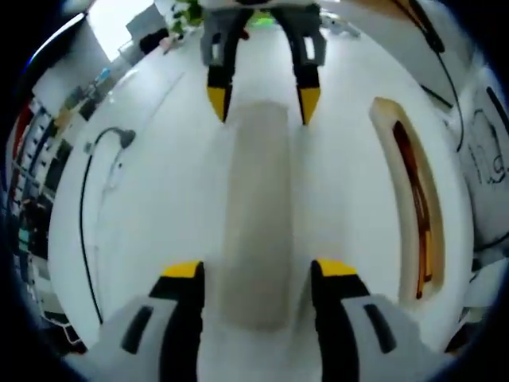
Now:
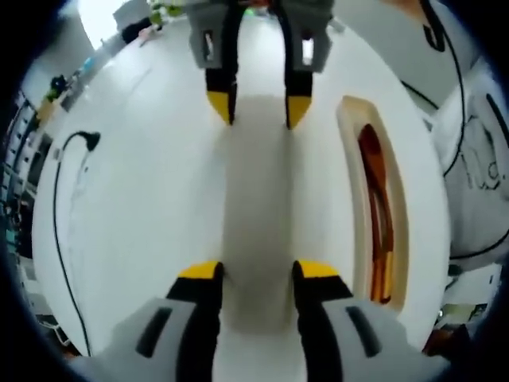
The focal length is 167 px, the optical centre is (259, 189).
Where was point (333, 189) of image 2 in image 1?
[379, 179]
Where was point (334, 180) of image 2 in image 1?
[378, 171]
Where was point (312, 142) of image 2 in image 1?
[355, 138]
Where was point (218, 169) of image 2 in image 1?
[275, 164]
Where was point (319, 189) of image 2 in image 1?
[368, 179]
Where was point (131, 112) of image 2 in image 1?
[166, 113]
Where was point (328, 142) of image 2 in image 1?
[369, 138]
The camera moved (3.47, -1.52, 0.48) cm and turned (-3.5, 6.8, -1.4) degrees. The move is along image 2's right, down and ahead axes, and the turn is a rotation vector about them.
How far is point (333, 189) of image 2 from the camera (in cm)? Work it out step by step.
Same point in image 1: (379, 179)
Lens distortion: too large to triangulate
Estimated depth ~ 14.1 cm
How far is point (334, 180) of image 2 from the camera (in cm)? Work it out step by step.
Same point in image 1: (378, 171)
Lens distortion: too large to triangulate
Estimated depth ~ 14.4 cm
